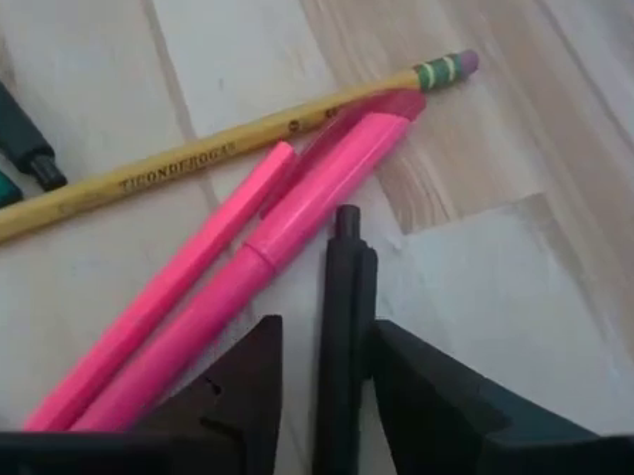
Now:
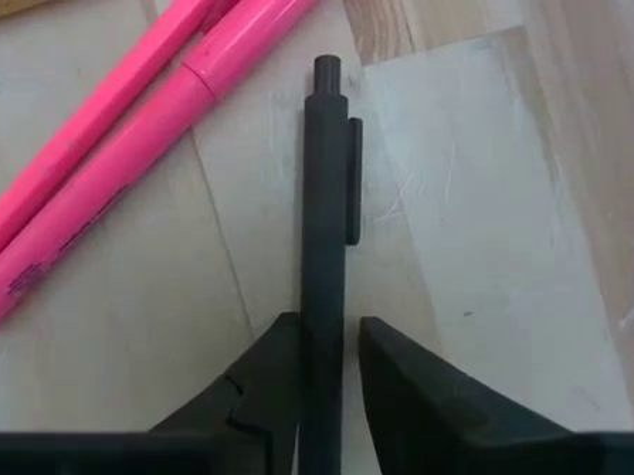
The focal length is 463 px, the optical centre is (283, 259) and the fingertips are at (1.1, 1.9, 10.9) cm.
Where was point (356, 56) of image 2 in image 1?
[397, 227]
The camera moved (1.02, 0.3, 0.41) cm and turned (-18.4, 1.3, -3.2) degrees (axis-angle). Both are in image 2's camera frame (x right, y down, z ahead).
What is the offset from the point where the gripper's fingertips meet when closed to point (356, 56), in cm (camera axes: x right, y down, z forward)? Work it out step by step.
In image 1: (397, 227)
Lens distortion: small
Corrected for the turn = (397, 227) rotated by (18.4, -1.3, 3.2) degrees = (400, 76)
Disparity in x = 400 - 356 = 44 px
Pixels from centre = 400 - 283 = 117 px
Depth = (focal length * move right - pixels from centre * move ahead) / disparity = (463 * 1.02 - 117 * 0.41) / 44 = (472.26 - 47.97) / 44 = 424.29 / 44 = 9.6 cm
Right of the camera = (x - centre x) * depth / focal length = (356 - 283) * 9.6 / 463 = 1.5 cm
Down from the camera = (y - centre y) * depth / focal length = (56 - 259) * 9.6 / 463 = -4.2 cm
Offset = (right, down, depth) - fingertips = (1.5, -4.2, 9.6) - (1.1, 1.9, 10.9) = (0.4, -6.1, -1.3) cm
Would the fingertips close on that exact spot? no
